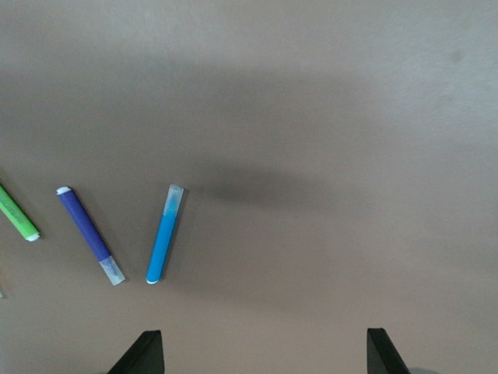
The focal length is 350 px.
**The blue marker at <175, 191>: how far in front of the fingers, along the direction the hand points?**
22.3 cm.

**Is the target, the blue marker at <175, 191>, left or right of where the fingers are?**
Left.

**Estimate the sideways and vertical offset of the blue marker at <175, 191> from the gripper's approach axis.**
11.0 cm left, 5.3 cm up.

